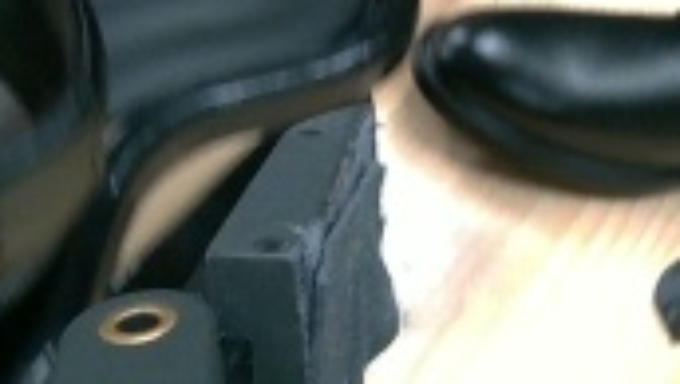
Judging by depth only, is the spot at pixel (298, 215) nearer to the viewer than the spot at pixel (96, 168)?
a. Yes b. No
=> a. Yes
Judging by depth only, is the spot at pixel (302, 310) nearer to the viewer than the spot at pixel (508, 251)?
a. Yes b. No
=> a. Yes
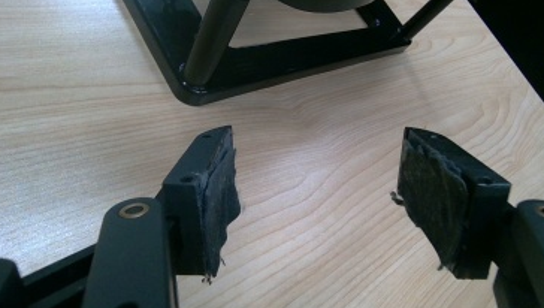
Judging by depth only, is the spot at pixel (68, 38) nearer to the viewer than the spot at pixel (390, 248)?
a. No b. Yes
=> b. Yes
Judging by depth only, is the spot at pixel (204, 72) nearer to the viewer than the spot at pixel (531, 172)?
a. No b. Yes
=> b. Yes
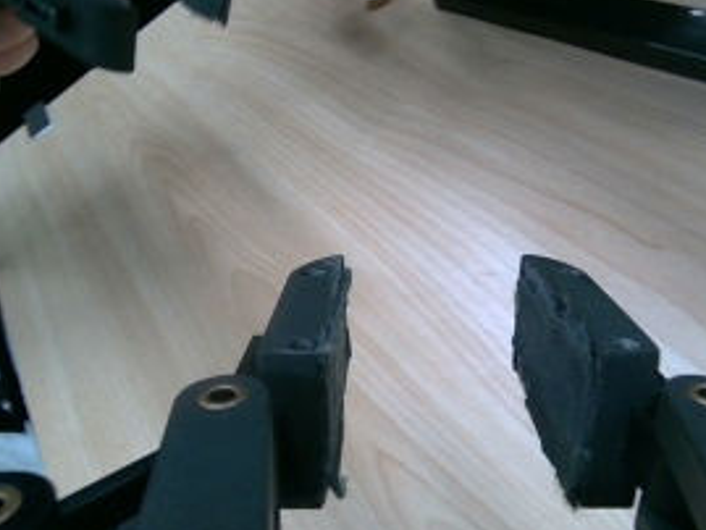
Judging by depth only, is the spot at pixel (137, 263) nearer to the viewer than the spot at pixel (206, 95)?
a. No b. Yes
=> b. Yes
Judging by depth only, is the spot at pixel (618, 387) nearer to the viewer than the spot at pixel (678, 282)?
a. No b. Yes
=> b. Yes
